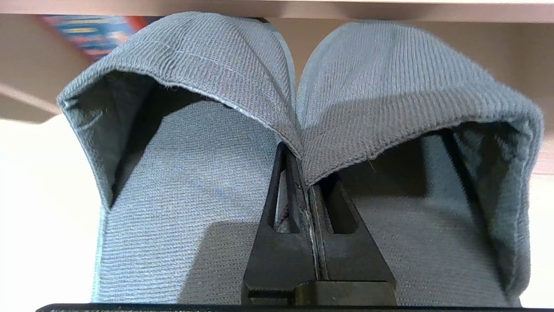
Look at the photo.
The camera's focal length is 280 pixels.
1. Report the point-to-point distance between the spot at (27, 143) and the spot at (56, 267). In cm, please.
27.5 centimetres
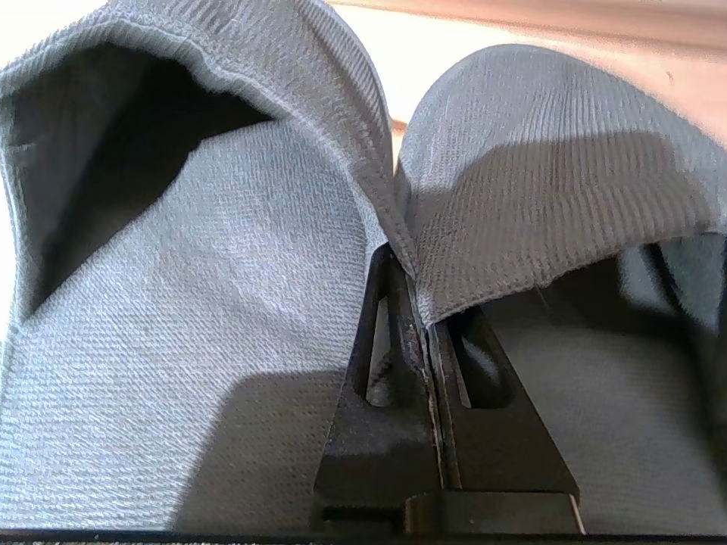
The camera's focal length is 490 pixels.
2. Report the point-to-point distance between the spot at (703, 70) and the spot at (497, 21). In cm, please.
22.9 centimetres
